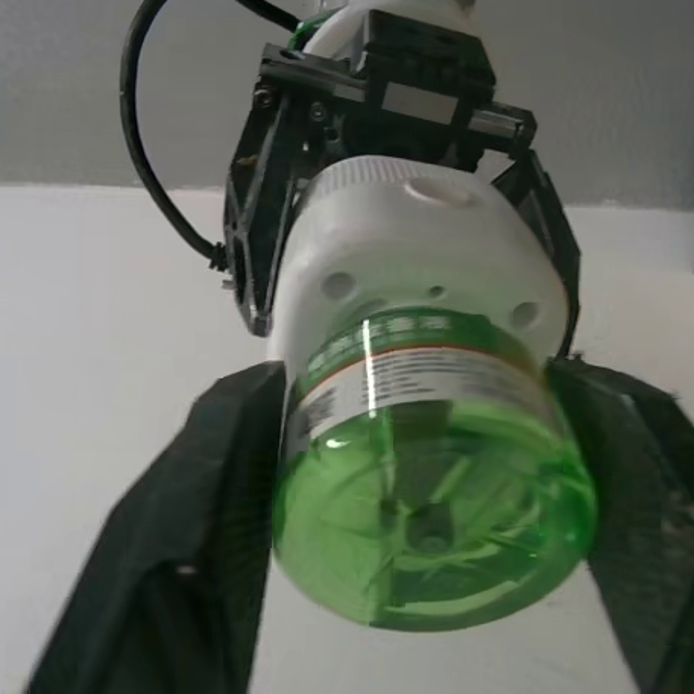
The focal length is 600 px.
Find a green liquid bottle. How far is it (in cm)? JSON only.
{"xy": [435, 504], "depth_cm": 7.6}
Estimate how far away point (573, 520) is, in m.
0.075
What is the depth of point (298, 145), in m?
0.151
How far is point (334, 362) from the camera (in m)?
0.086
